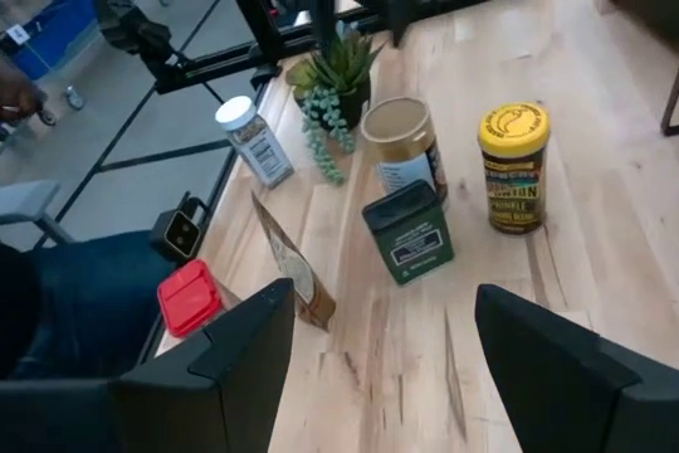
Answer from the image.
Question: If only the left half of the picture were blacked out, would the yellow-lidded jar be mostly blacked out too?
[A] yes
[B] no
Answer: B

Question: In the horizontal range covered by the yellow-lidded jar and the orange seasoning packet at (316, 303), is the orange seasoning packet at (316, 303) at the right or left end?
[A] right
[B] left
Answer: B

